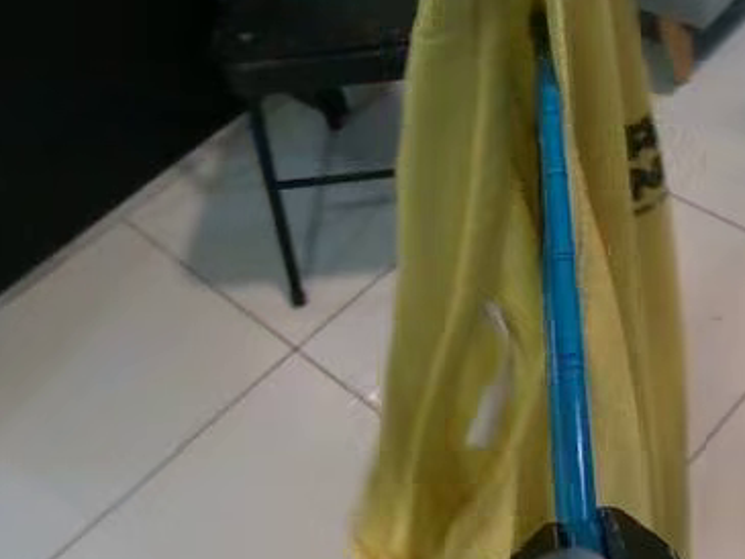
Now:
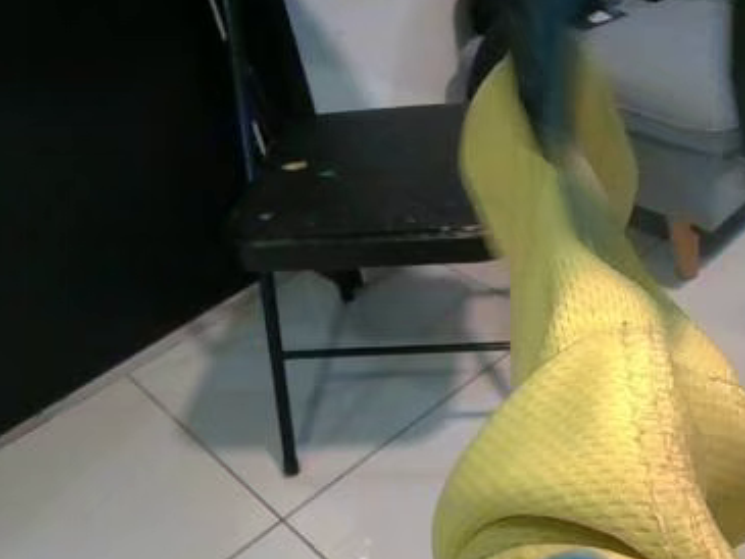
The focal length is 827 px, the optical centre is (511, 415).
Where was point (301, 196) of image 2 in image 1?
[278, 14]
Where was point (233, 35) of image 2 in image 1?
out of view
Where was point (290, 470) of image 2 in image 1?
[298, 301]
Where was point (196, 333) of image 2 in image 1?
[187, 172]
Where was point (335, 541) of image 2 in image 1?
[348, 365]
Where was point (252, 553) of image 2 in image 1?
[270, 381]
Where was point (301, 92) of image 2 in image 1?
out of view
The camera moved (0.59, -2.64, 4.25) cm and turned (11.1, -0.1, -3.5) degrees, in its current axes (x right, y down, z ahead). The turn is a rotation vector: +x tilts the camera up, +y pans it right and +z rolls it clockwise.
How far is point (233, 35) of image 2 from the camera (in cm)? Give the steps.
Match in image 1: out of view, so can't triangulate
Estimated depth: about 110.8 cm
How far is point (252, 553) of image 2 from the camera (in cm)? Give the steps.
Match in image 1: (270, 381)
Lens distortion: small
Without the rotation = (270, 381) rotated by (-11.1, 0.1, 3.5) degrees = (267, 527)
Shift in y = 527 - 553 = -26 px
Pixels from centre = 527 - 415 = 112 px
Depth = (focal length * move down - pixels from centre * move ahead) / shift = (827 * (-2.64) - 112 * 4.25) / (-26) = (-2183.28 - 476) / (-26) = -2659.28 / (-26) = 102.3 cm
